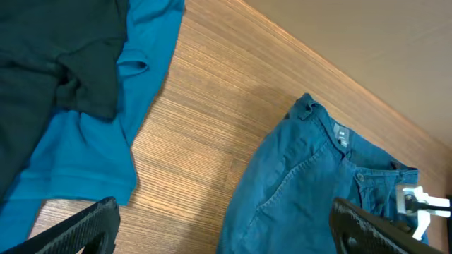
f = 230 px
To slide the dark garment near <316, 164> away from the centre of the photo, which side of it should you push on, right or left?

left

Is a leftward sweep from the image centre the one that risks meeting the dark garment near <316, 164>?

no

